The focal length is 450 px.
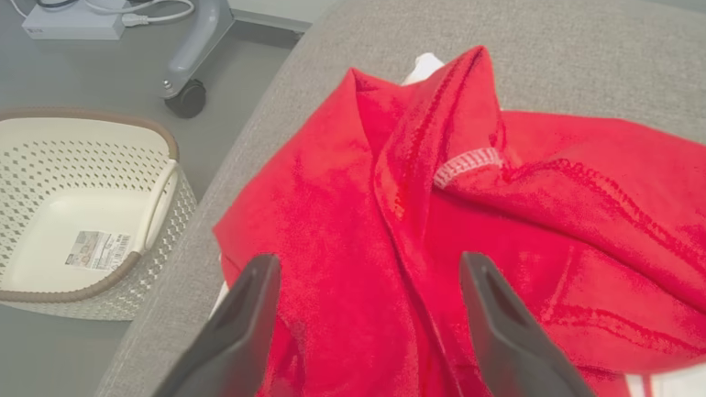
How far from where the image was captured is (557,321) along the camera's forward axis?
0.379 feet

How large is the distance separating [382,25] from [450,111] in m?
0.16

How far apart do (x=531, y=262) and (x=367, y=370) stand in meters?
0.06

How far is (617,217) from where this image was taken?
0.13 m

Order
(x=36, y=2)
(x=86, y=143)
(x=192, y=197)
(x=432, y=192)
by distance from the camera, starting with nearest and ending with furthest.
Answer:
(x=432, y=192), (x=192, y=197), (x=86, y=143), (x=36, y=2)

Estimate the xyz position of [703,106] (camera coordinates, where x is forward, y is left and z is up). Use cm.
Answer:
(21.7, -17.7, 4.7)

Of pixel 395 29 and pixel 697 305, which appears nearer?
pixel 697 305

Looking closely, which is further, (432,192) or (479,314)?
(432,192)

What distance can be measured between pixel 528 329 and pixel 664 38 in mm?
263

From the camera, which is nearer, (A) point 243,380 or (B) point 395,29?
(A) point 243,380

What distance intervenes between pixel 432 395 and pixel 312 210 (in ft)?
0.25

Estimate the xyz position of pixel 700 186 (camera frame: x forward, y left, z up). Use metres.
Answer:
(0.141, -0.115, 0.004)

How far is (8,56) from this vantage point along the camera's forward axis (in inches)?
35.97

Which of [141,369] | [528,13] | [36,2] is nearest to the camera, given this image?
[141,369]

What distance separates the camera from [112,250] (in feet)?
2.06

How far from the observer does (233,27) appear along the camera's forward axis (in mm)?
810

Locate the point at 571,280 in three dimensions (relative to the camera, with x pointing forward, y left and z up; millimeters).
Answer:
(123, -63, -23)

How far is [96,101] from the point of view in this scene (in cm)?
81.6

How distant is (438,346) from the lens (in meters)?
0.12

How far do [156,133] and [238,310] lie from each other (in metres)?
0.51

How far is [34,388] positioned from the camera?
0.54 m

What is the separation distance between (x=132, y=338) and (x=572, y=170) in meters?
0.20

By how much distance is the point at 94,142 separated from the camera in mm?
614
